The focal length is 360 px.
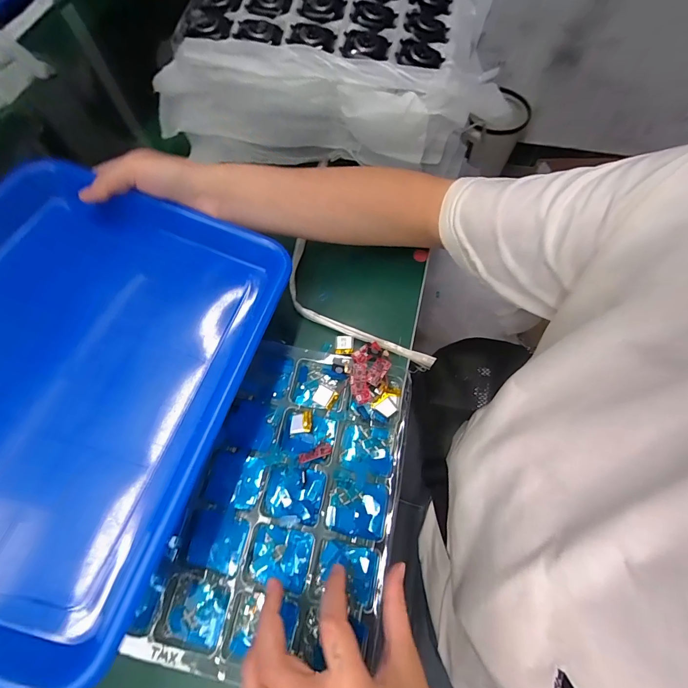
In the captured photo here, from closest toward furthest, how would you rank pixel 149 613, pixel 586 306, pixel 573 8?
pixel 586 306, pixel 149 613, pixel 573 8

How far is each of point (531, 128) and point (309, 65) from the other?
1059 mm

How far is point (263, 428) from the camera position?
0.337 m

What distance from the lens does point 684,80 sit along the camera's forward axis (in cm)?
88.0

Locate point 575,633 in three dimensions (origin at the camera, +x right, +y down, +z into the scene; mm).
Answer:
(119, 149, 186)

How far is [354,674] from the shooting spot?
20.9cm

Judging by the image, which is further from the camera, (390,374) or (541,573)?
(390,374)

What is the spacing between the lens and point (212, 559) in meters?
0.296

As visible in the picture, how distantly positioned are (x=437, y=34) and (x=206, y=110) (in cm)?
25.6

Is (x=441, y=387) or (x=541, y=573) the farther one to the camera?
(x=441, y=387)

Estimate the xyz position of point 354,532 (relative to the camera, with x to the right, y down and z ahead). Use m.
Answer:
(0.009, 0.157, 0.302)

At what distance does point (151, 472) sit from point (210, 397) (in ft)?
0.216

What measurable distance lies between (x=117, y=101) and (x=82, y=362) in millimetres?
785

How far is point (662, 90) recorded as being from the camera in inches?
36.07

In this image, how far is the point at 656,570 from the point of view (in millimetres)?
163

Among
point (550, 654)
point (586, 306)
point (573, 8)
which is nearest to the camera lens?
point (550, 654)

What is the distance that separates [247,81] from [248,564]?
0.450 metres

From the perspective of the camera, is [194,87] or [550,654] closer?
[550,654]

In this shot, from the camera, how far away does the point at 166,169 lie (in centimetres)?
30.8

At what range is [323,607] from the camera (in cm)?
23.1

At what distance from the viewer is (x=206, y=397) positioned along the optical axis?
0.289 meters

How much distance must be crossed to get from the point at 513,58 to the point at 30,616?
4.295 feet

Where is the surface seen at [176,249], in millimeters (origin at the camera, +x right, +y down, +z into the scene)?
(-156, -88, 336)
